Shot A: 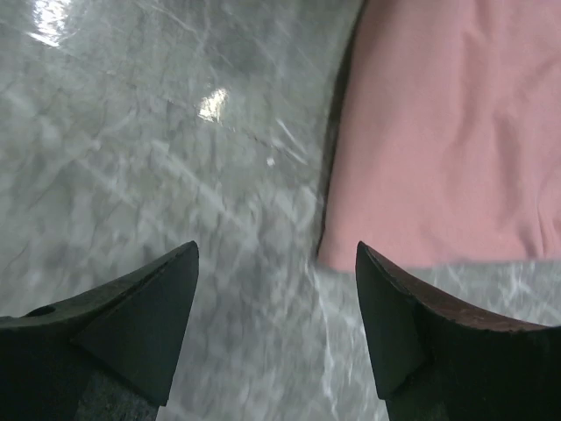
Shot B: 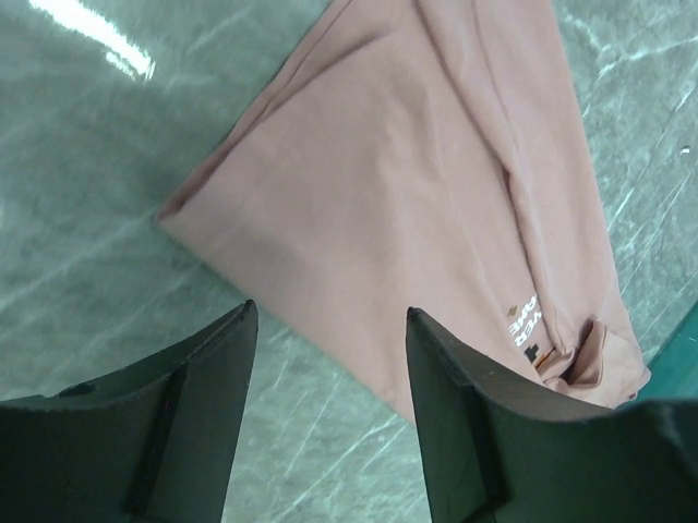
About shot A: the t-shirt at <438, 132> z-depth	8.4in.
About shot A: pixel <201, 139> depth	6.7in.
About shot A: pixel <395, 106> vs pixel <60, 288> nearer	Pixel <60, 288>.
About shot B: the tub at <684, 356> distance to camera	23.8in.
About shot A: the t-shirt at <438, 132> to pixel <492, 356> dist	7.4in.
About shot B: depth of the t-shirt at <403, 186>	9.8in.
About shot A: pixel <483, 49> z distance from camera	8.3in.
